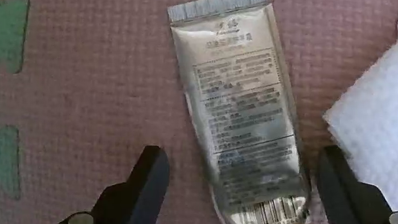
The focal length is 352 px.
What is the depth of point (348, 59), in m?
0.11
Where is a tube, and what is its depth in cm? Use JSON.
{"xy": [243, 120], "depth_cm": 11.0}
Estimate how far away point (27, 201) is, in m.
0.11
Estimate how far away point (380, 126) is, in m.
0.10
